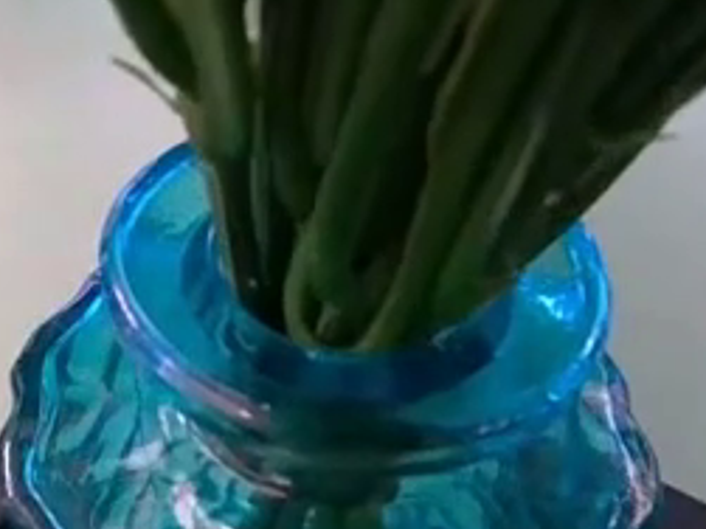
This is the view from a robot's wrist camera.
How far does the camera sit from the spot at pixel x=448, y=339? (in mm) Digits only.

70

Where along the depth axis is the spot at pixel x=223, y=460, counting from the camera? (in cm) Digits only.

6.8

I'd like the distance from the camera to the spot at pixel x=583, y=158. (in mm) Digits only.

56

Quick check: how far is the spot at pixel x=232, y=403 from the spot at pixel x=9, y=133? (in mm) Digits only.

260

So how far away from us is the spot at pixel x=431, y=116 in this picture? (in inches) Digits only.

2.1

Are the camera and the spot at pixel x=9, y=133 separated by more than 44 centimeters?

no

